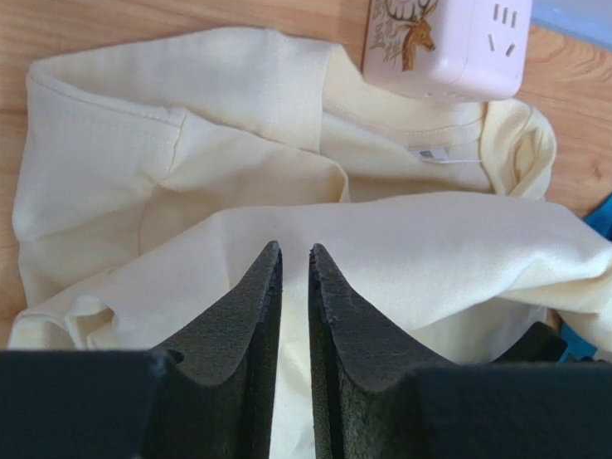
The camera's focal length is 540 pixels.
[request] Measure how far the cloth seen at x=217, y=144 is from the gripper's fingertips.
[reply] 92 mm.
